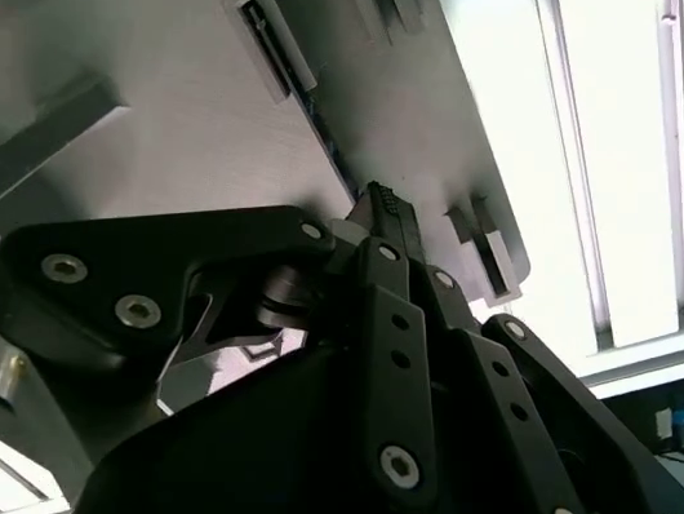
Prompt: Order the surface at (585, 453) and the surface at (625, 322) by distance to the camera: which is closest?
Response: the surface at (585, 453)

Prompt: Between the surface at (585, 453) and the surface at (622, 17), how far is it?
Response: roughly 0.15 m

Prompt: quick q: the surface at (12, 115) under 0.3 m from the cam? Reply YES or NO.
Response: YES

